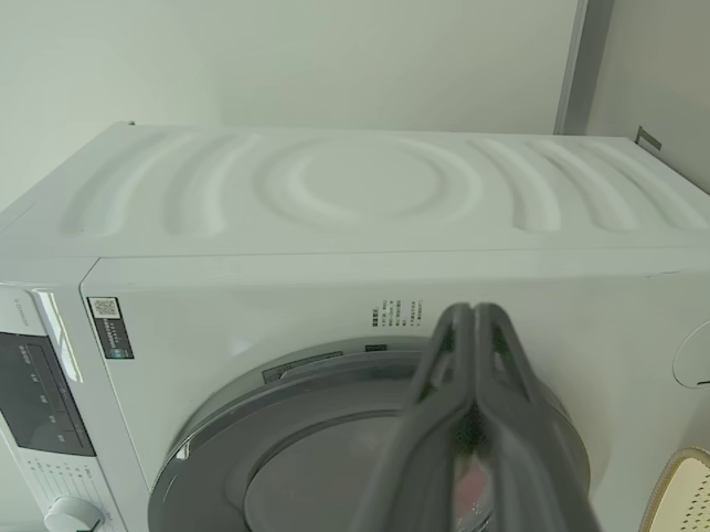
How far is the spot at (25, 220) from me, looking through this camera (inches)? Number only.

19.8

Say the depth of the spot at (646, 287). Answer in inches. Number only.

17.7

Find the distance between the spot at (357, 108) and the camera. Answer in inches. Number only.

36.5

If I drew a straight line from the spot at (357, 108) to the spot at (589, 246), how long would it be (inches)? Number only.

21.6

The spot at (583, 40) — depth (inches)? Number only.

34.4

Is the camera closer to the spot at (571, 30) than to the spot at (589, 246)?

No

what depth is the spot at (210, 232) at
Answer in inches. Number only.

19.4

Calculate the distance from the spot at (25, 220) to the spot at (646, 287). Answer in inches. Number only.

21.0

